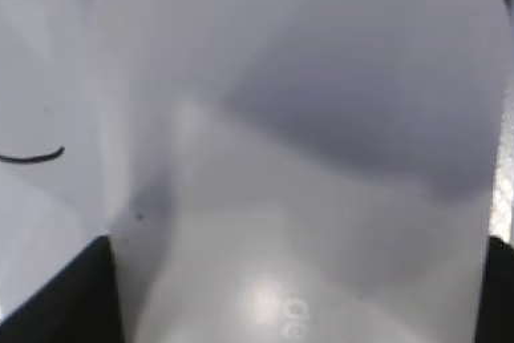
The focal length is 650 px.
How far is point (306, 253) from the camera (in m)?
0.105
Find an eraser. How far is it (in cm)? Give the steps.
Location: (299, 180)
Edge pixels: (118, 208), (488, 208)
Span in pixels = 488 - 118 = 370 px
Physical span ~ 5.9 cm
Depth = focal length * physical span / span in pixels = 650 * 5.9 / 370 = 10.4 cm
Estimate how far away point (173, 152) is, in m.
0.101
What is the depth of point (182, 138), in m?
0.100
